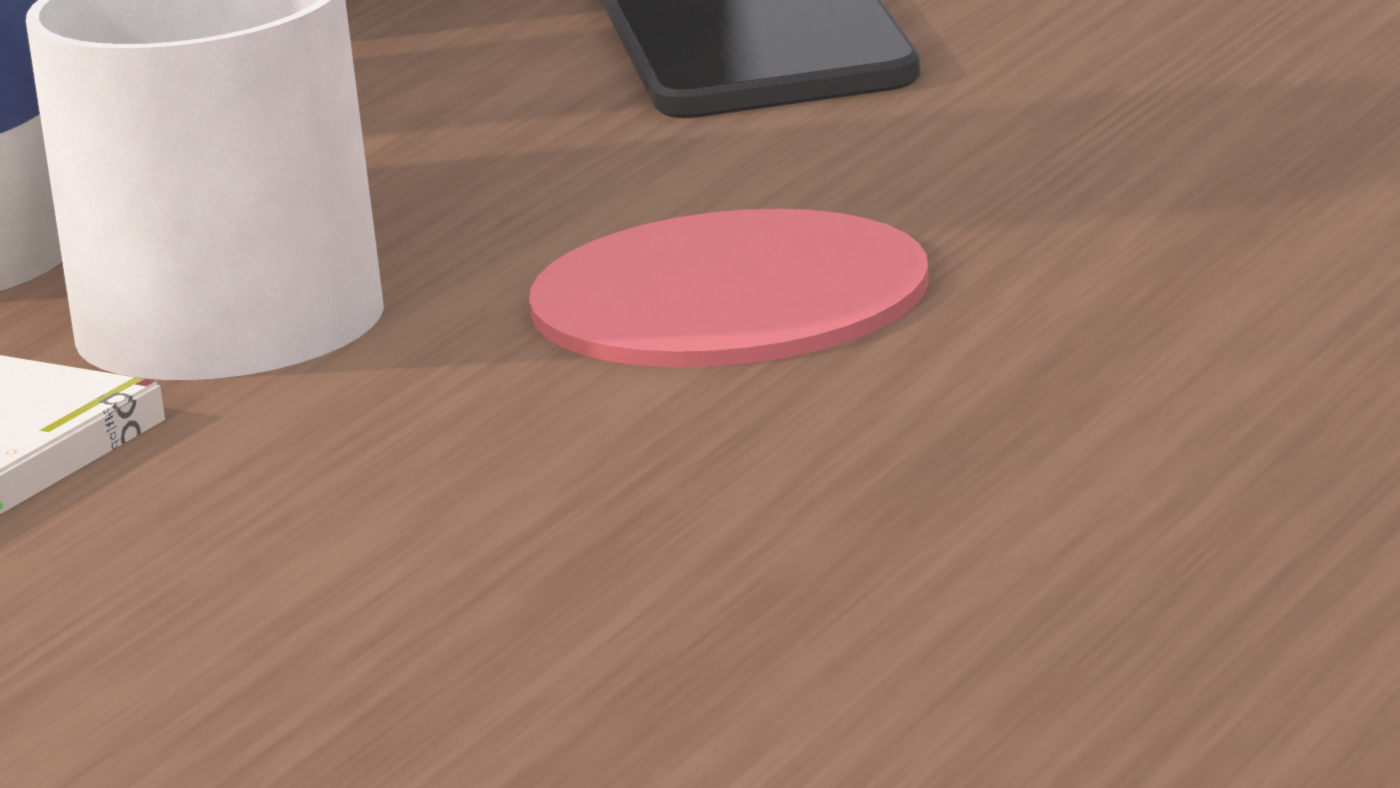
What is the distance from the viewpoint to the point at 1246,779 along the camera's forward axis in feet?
2.849

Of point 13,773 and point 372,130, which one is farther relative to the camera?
point 372,130

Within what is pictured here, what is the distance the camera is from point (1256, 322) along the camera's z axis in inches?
42.66

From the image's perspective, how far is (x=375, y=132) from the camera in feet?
4.187

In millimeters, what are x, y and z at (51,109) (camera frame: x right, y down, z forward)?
(-153, -67, 1106)

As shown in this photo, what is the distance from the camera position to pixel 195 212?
3.598 feet

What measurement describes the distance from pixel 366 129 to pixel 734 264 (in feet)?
0.576

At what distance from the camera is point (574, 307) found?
112.3cm

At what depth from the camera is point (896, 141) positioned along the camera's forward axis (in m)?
1.228

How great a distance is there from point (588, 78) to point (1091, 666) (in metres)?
0.423

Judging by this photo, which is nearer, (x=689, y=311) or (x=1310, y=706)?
(x=1310, y=706)

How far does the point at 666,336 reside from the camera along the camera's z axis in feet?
3.606

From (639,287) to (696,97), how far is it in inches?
5.46

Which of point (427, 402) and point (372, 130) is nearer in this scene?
point (427, 402)

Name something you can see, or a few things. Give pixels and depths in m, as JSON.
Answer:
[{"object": "mug", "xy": [206, 182], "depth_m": 1.094}]

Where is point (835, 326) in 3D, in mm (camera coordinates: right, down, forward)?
(32, -16, 1095)

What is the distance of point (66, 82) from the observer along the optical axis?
1.097 meters

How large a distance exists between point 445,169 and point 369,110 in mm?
62
